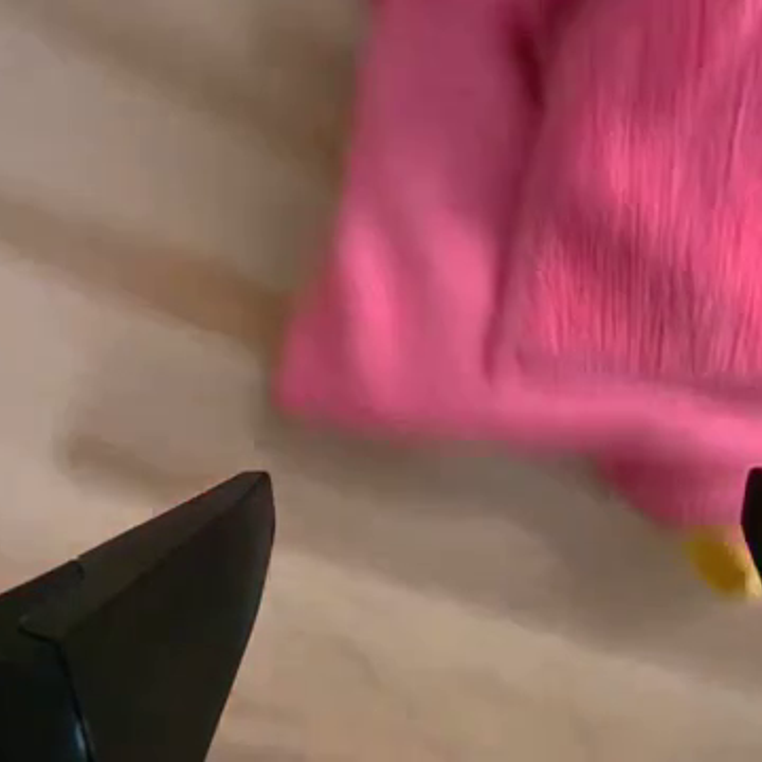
Find the pink towel. Give the pixel, then the depth in cm. (Use can't see it if it's out of view.) -> [695, 236], 15.2 centimetres
